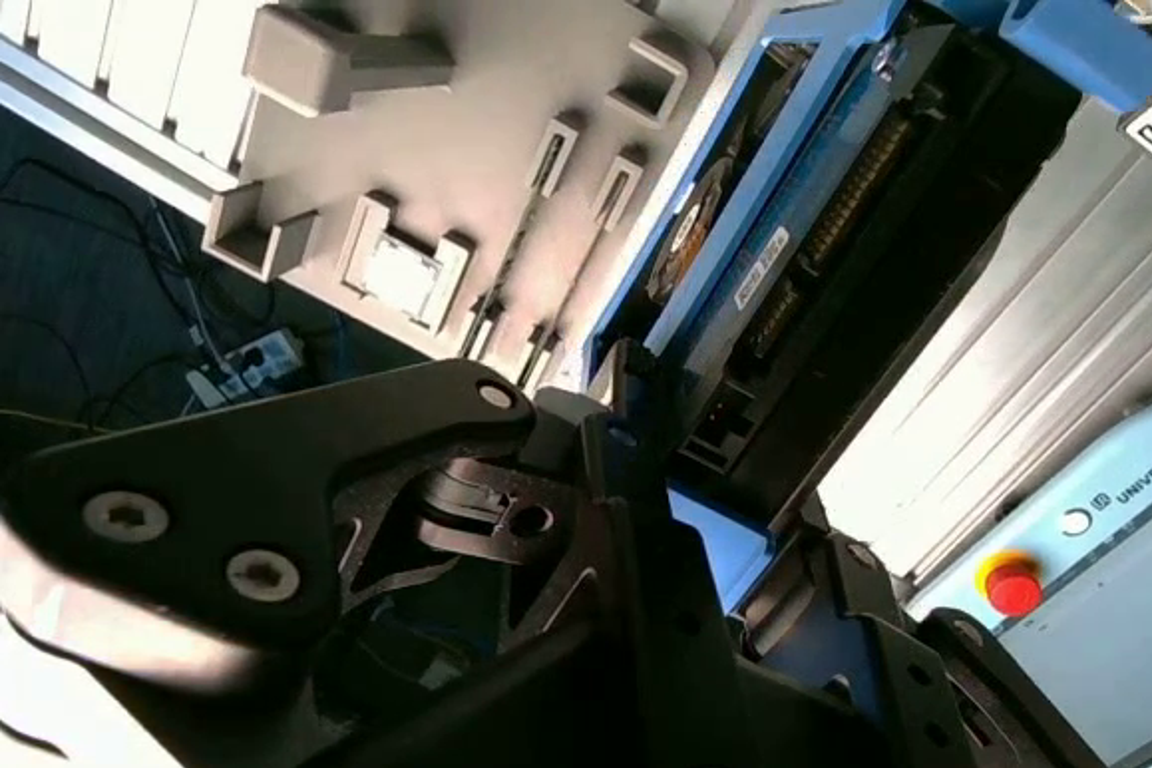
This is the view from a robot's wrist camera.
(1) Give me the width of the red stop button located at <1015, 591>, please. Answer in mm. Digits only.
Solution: 30
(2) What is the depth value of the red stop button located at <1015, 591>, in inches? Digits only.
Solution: 17.6
